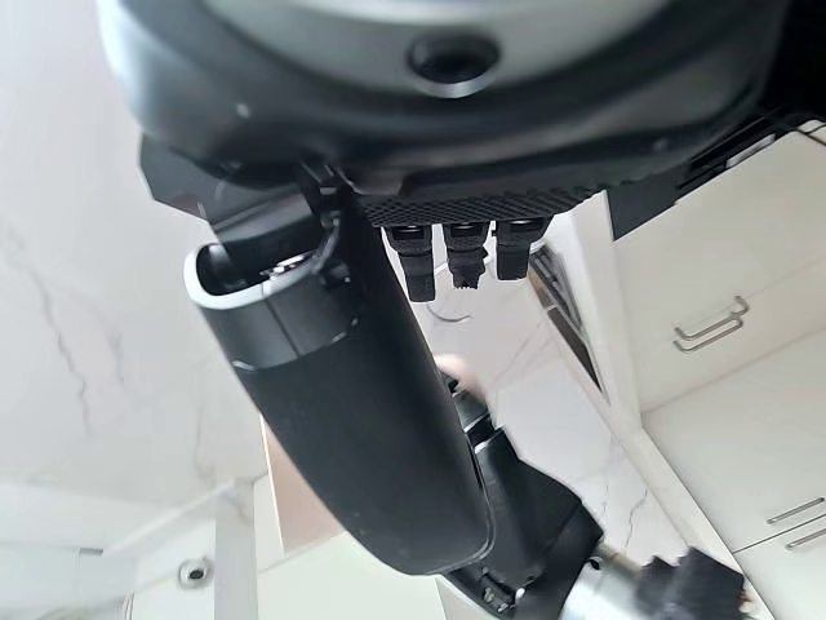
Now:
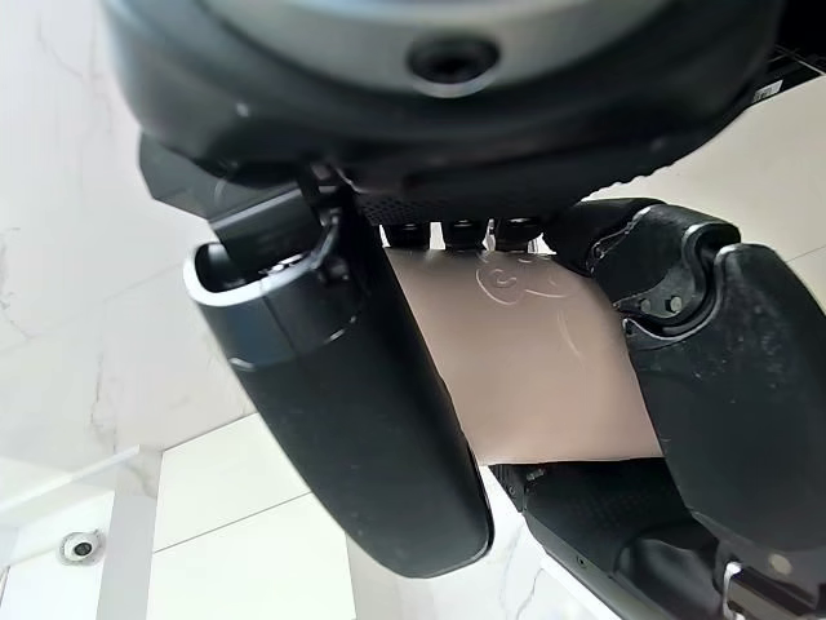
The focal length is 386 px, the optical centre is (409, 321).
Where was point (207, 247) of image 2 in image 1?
on the gripper
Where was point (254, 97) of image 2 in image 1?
on the gripper
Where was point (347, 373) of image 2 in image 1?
on the gripper
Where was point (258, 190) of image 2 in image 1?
on the gripper
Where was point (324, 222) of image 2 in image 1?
on the gripper
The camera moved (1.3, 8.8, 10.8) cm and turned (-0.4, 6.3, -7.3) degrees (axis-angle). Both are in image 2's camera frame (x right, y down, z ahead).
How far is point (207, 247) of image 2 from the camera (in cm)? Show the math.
In image 1: it moves with the camera, so can't triangulate
Depth ≈ 6.0 cm
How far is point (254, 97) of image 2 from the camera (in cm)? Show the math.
In image 1: it moves with the camera, so can't triangulate
Depth ≈ 4.4 cm
